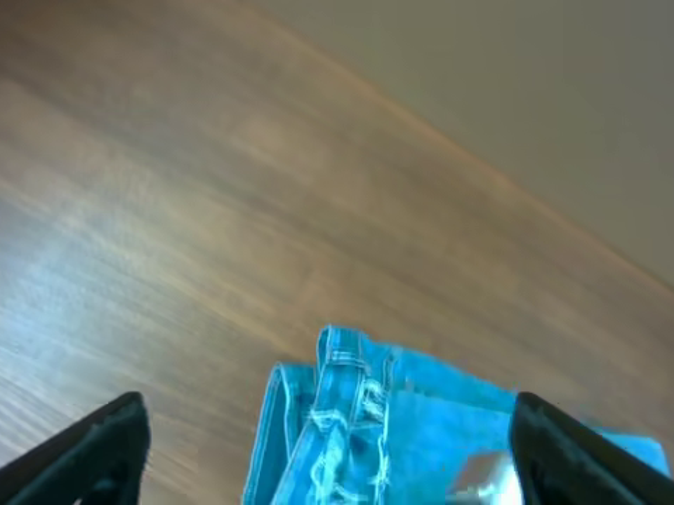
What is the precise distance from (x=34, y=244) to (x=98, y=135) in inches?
5.02

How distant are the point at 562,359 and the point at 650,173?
0.245 meters

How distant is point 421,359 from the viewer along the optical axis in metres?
0.490

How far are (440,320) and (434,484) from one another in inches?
7.31

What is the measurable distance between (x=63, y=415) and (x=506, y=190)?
0.570m

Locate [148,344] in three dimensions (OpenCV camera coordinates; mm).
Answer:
(-169, 82, 406)

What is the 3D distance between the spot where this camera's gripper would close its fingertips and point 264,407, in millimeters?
350

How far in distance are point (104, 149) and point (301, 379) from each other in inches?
11.81

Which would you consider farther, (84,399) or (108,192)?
(108,192)

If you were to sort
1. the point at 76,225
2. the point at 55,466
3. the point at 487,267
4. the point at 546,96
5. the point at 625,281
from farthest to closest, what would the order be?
the point at 625,281, the point at 487,267, the point at 546,96, the point at 76,225, the point at 55,466

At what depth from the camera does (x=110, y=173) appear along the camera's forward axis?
0.446 metres

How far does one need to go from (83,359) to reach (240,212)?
0.201m

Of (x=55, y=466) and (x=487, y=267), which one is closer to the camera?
(x=55, y=466)

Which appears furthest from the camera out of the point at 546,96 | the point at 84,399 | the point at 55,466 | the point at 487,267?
the point at 487,267

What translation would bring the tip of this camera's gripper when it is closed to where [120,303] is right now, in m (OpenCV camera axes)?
(-0.195, 0.012, 0.314)

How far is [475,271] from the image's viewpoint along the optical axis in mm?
562

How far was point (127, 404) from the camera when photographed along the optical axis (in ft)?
0.283

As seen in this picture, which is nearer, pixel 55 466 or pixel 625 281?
pixel 55 466

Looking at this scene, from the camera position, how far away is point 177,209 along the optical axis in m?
0.458

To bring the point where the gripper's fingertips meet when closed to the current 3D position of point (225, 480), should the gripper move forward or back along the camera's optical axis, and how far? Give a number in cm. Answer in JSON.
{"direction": "forward", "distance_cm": 29.5}

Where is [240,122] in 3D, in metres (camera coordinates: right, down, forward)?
(-0.109, -0.148, 0.518)

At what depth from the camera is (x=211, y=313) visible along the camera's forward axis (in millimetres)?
435

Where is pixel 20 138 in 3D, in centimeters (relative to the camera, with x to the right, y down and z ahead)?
(-30.1, -10.9, 42.8)

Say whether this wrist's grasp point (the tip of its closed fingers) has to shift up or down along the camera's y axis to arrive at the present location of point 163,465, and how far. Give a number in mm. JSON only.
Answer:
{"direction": "down", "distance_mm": 145}

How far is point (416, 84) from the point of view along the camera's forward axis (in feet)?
1.890

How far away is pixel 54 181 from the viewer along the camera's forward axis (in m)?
0.424

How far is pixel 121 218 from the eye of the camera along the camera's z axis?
435mm
